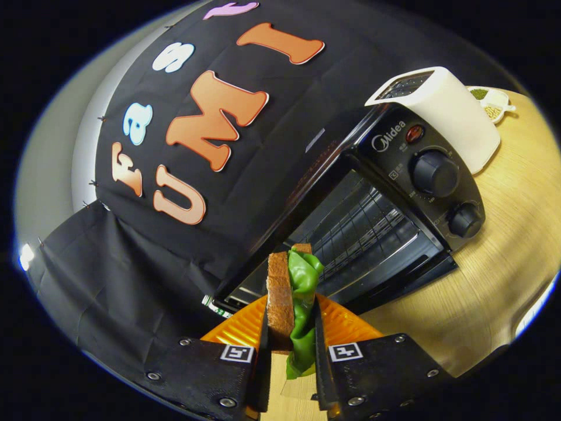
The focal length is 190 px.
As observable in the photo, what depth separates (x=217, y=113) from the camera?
52.4 centimetres

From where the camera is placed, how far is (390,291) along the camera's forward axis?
0.590ft

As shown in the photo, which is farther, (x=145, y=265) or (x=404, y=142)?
(x=145, y=265)

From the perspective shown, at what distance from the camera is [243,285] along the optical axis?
0.666 feet

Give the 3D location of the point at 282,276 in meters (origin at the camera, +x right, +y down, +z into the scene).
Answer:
(0.001, 0.050, 0.120)

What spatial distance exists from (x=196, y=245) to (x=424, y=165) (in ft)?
3.14

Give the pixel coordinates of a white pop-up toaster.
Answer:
(447, 111)

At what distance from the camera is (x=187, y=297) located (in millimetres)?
759

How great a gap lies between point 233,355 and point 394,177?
0.14 meters

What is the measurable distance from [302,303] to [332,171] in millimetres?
98

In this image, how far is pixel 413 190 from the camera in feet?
0.36

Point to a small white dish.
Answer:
(491, 105)

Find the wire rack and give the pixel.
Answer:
(359,230)

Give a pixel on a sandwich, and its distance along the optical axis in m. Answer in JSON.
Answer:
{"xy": [290, 297], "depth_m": 0.106}

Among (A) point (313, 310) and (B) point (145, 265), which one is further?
(B) point (145, 265)

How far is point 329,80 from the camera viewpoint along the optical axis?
1.374ft

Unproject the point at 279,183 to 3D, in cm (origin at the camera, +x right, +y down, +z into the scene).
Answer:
(-0.5, -10.2, 63.1)

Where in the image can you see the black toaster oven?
(377, 193)

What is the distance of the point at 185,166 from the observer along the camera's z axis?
649 mm

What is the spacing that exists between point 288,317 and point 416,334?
0.546ft

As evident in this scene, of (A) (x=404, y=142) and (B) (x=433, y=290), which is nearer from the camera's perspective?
(A) (x=404, y=142)

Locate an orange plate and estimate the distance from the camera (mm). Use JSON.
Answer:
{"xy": [345, 325], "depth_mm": 85}

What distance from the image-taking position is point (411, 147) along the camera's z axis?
9.4cm
